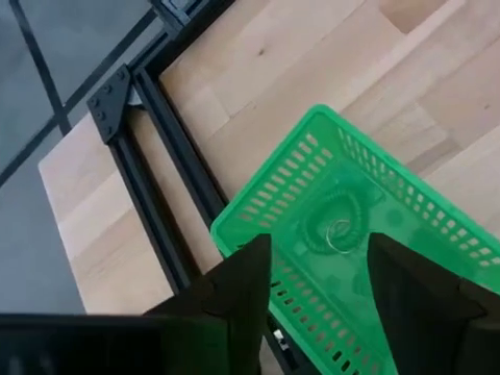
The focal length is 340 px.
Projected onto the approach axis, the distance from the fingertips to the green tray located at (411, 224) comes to 11 centimetres.
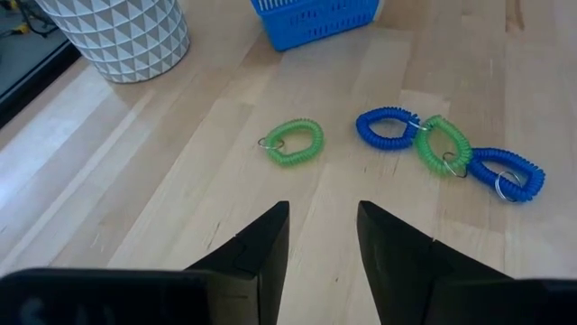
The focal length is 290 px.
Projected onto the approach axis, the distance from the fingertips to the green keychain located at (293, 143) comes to 17 centimetres.
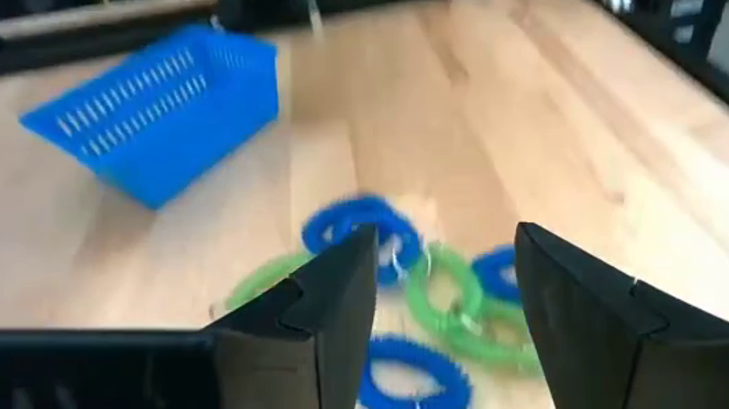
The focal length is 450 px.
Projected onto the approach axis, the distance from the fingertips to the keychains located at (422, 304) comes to 9 centimetres.
